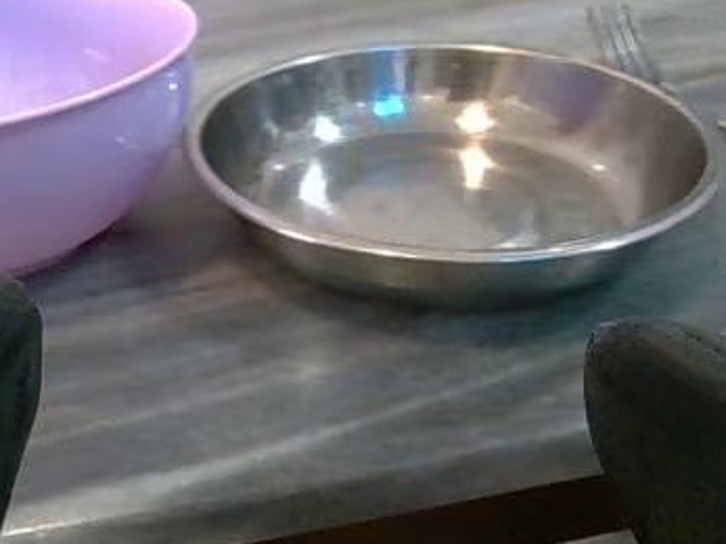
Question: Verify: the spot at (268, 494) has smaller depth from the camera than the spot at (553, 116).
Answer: yes

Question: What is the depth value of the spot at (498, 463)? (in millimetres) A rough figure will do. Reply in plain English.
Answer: From the look of it, the spot at (498, 463) is 201 mm from the camera.

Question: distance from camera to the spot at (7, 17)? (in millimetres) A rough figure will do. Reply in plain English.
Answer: The depth at the spot at (7, 17) is 291 mm.

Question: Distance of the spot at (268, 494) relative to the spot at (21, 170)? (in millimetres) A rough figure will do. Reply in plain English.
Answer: In the real scene, the spot at (21, 170) and the spot at (268, 494) are separated by 97 mm, point to point.

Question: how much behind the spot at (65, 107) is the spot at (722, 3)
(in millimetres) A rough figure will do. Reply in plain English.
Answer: Relative to the camera, the spot at (722, 3) is deeper than the spot at (65, 107) by 293 mm.

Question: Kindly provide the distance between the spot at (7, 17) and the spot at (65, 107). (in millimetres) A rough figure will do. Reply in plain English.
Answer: Measured point to point, the spot at (7, 17) and the spot at (65, 107) are 126 mm apart.

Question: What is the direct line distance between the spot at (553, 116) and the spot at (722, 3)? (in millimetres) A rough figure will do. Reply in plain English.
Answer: The direct distance between the spot at (553, 116) and the spot at (722, 3) works out to 236 mm.

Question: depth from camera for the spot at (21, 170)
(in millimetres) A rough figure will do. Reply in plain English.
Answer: The range from the camera to the spot at (21, 170) is 197 mm.

